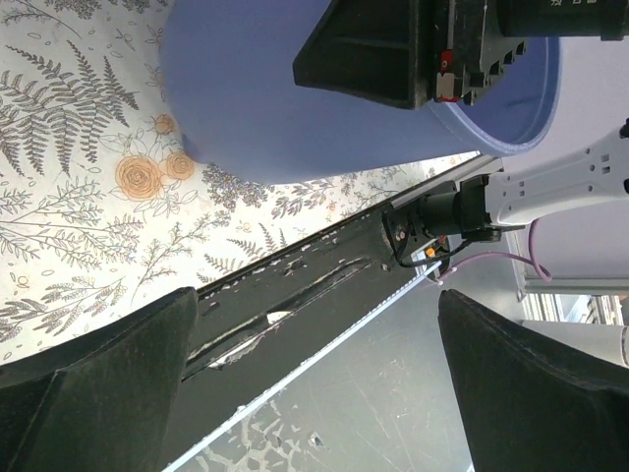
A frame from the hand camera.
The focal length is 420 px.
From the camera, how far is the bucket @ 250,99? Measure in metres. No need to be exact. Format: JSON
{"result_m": 0.29}

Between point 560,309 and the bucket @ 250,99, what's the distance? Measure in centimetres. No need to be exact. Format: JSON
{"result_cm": 94}

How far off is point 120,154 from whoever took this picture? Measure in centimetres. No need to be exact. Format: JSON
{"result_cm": 37}

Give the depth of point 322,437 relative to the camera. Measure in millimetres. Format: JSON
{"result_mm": 484}

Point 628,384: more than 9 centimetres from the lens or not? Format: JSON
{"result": false}

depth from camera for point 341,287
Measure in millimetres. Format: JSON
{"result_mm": 524}

